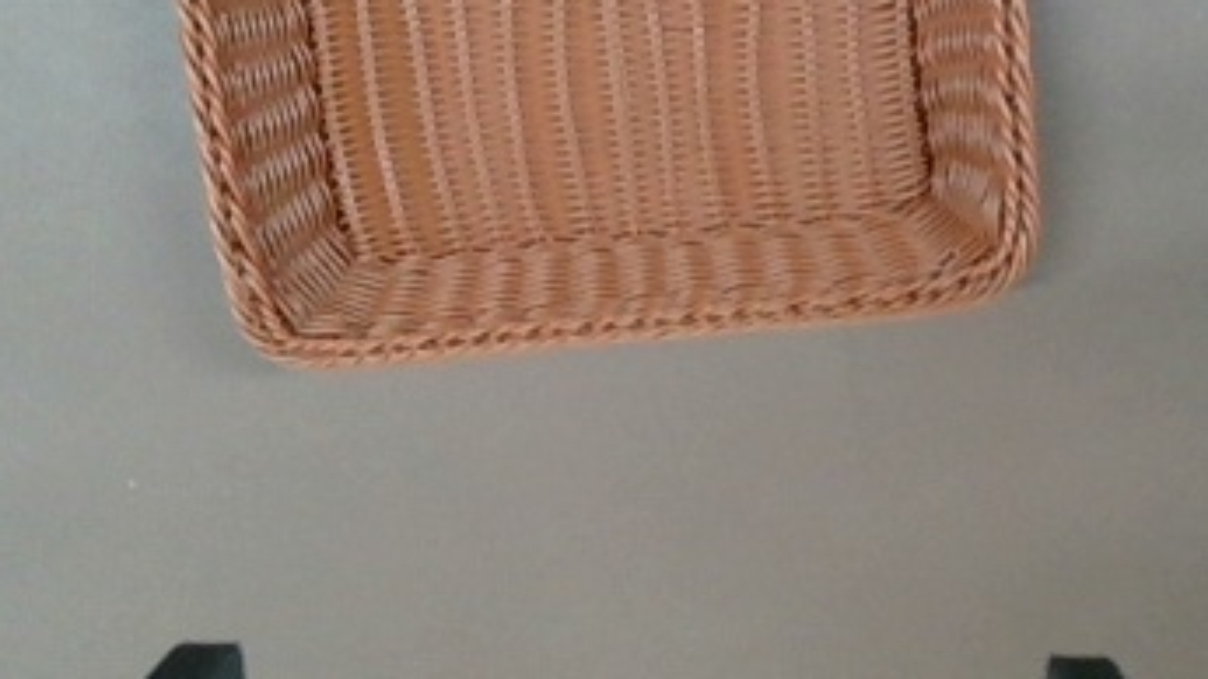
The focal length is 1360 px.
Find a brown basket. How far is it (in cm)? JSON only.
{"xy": [586, 43], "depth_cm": 61.4}
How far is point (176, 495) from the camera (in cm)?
65.3
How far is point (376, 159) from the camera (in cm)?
62.1
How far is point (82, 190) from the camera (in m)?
0.632
